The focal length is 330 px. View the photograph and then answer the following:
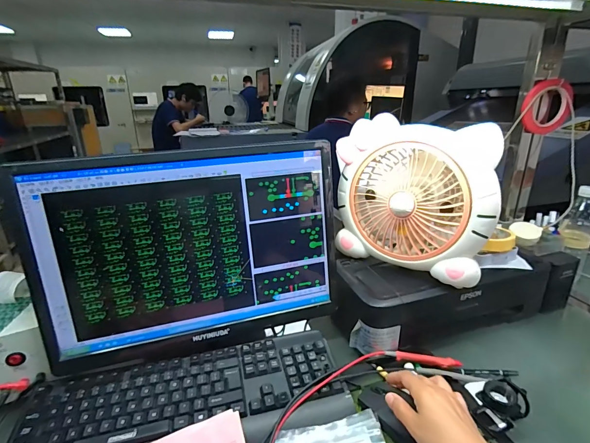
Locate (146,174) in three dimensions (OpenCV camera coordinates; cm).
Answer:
(-20.2, -6.4, 44.6)

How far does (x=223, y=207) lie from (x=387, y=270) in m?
0.312

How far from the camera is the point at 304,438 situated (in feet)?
1.371

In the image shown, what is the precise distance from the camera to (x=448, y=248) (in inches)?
20.03

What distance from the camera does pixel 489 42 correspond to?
2169 mm

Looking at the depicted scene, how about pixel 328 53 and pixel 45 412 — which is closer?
pixel 45 412

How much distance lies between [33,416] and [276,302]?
34.8cm

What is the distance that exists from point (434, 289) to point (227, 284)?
34.1 cm

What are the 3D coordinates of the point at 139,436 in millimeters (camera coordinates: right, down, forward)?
(-192, 266, 405)

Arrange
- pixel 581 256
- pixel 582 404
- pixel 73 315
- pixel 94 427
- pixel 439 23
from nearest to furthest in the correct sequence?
1. pixel 94 427
2. pixel 73 315
3. pixel 582 404
4. pixel 581 256
5. pixel 439 23

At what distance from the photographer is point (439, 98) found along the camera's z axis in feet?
7.947

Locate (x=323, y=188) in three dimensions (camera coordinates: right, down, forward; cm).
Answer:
(4.6, -5.4, 52.8)

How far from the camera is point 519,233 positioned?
2.239 ft

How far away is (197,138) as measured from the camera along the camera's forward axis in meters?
2.203

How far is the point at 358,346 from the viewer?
556 mm

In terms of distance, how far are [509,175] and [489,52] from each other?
1880 mm

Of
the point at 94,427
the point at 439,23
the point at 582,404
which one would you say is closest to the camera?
the point at 94,427

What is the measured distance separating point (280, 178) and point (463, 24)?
2430 millimetres

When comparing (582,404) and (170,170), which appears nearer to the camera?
(170,170)

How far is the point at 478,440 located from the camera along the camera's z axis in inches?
13.36

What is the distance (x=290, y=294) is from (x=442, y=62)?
8.014 ft

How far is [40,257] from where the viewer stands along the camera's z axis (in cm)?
43.2

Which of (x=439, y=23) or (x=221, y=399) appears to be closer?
(x=221, y=399)
